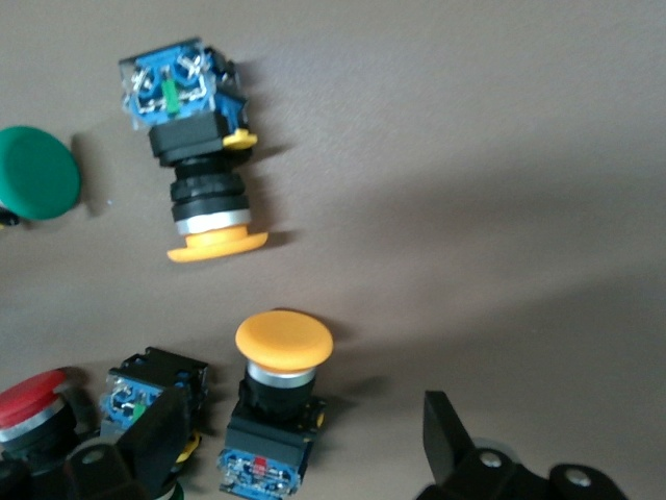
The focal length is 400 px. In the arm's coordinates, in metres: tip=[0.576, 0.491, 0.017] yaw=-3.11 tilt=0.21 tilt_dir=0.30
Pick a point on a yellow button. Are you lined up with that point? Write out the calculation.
Yellow button: pixel (283, 341)
Where the gripper would land: (309, 398)
Error right in the image ≈ -0.008 m
Error up in the image ≈ 0.026 m
Image right, in the arm's axes = (cos(yaw), sin(yaw)) = (cos(-3.11), sin(-3.11)) = (-1.000, -0.032)
Image up, in the arm's axes = (-sin(yaw), cos(yaw)) = (0.032, -1.000)
Move = error right · image right + error up · image up = -0.008 · (-1.000, -0.032) + 0.026 · (0.032, -1.000) = (0.009, -0.026) m
New position = tip + move = (0.576, 0.491) + (0.009, -0.026) = (0.585, 0.465) m
Distance to move = √(0.009² + (-0.026)²) = 0.028 m
Lined up (within 0.02 m)? 0.028 ≥ 0.02, so no
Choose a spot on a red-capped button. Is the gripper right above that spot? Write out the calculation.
Red-capped button: pixel (24, 400)
Where the gripper would land: (309, 398)
Error right in the image ≈ -0.132 m
Error up in the image ≈ -0.009 m
Image right, in the arm's axes = (cos(yaw), sin(yaw)) = (cos(-3.11), sin(-3.11)) = (-1.000, -0.032)
Image up, in the arm's axes = (-sin(yaw), cos(yaw)) = (0.032, -1.000)
Move = error right · image right + error up · image up = -0.132 · (-1.000, -0.032) + (-0.009) · (0.032, -1.000) = (0.132, 0.013) m
New position = tip + move = (0.576, 0.491) + (0.132, 0.013) = (0.708, 0.504) m
Distance to move = √(0.132² + 0.013²) = 0.133 m
Lined up (within 0.02 m)? 0.133 ≥ 0.02, so no
